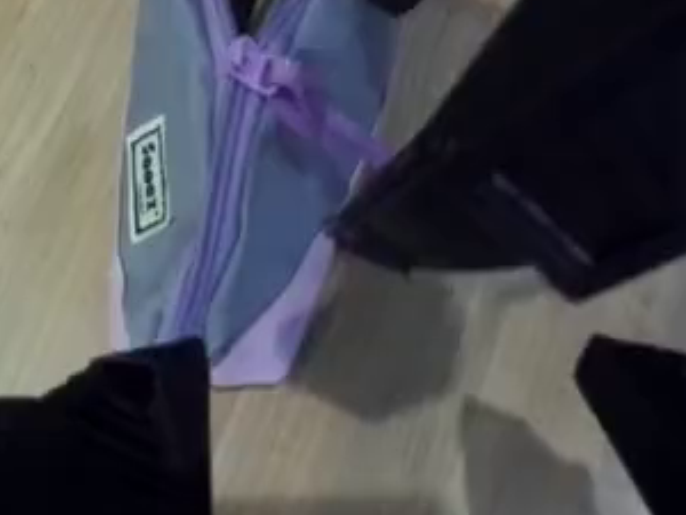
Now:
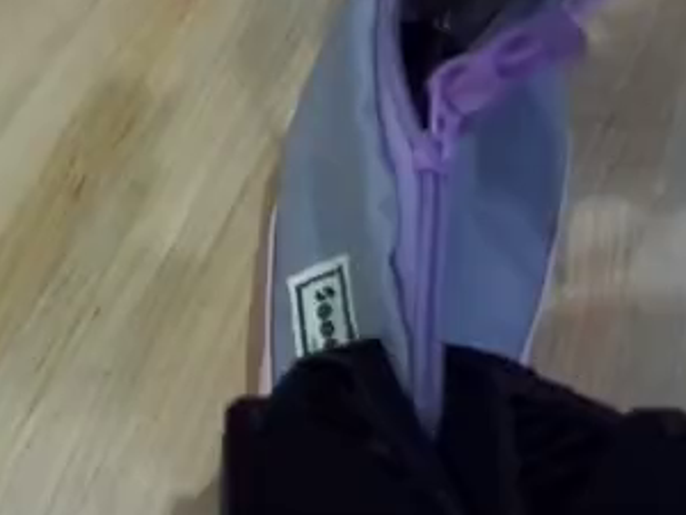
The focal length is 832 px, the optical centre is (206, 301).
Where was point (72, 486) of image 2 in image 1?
out of view
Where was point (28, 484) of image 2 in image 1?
out of view
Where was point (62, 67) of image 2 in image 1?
out of view
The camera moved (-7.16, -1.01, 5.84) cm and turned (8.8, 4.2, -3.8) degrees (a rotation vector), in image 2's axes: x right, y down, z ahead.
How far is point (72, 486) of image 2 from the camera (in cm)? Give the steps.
In image 1: out of view, so can't triangulate
Estimated depth ≈ 25.7 cm
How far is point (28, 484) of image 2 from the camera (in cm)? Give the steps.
In image 1: out of view, so can't triangulate
Estimated depth ≈ 25.6 cm
